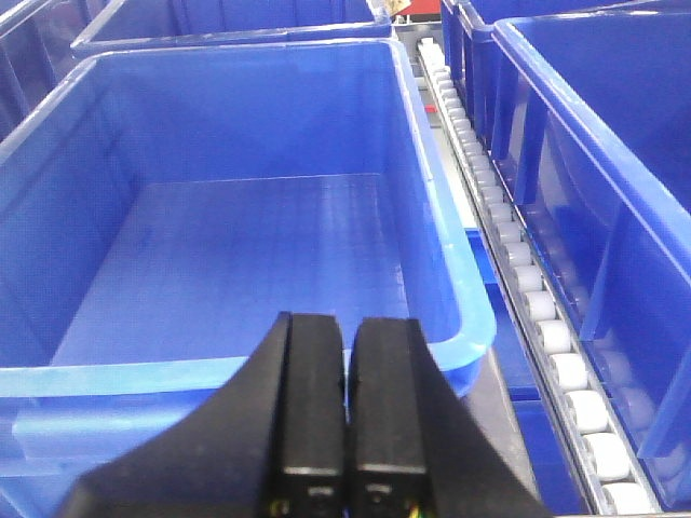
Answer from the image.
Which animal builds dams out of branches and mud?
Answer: The beaver
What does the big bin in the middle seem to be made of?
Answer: Blue plastic
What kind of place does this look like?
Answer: It looks like a storage or sorting area with bins and roller tracks.
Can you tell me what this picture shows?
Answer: A dark gripper reaches over an empty blue bin, with more blue bins around it and a row of white rollers running alongside.
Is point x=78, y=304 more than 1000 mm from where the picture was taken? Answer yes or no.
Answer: No
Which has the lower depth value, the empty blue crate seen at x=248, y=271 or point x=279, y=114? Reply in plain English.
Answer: That would be the empty blue crate seen at x=248, y=271.
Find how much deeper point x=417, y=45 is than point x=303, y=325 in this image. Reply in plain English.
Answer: Approximately 909 mm.
